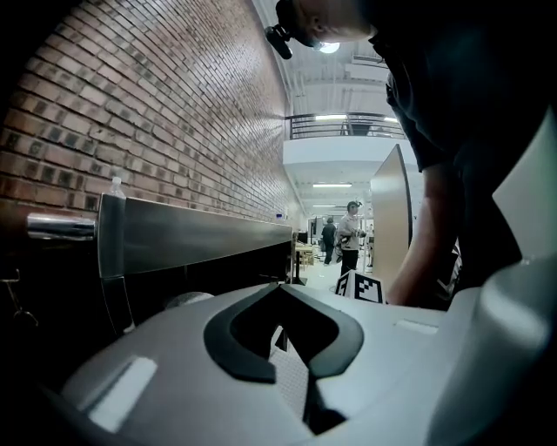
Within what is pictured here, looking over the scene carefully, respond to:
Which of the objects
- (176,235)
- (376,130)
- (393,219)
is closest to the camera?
(176,235)

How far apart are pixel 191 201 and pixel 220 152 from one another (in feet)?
1.452

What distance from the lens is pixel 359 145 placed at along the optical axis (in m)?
2.184

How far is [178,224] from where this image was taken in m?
0.146

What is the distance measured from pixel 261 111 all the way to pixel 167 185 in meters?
1.674

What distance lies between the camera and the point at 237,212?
43.47 inches

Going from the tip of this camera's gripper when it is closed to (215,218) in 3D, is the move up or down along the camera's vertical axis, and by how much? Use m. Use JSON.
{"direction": "up", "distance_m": 0.060}

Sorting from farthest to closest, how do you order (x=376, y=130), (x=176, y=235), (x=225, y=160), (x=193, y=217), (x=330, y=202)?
(x=330, y=202), (x=376, y=130), (x=225, y=160), (x=193, y=217), (x=176, y=235)

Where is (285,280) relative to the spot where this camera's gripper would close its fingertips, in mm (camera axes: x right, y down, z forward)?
(37, 294, 634)

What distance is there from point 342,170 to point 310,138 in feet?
3.276

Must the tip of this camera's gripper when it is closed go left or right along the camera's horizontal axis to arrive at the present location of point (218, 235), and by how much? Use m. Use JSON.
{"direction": "left", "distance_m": 0.110}

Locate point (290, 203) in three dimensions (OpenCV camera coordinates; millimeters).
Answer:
(341, -494, 3481)

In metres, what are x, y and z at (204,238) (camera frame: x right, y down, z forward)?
(-0.113, 0.025, 0.186)

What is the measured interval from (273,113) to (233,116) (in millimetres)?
1443

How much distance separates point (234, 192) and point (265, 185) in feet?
2.478

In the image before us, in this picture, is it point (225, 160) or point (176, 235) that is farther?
point (225, 160)

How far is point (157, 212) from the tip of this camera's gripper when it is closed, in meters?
0.158

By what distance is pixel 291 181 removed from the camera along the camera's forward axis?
3.521 m

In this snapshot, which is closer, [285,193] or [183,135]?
[183,135]

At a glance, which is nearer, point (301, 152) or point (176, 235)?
point (176, 235)

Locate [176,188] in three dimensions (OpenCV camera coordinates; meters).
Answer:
(-0.504, -0.166, 0.551)

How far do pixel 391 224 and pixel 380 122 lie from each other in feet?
9.849

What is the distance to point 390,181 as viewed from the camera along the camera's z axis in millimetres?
1052

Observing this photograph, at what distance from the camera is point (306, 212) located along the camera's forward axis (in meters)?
5.201

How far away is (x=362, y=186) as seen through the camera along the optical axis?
3466 mm

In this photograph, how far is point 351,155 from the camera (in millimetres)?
2228

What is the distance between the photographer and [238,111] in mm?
987
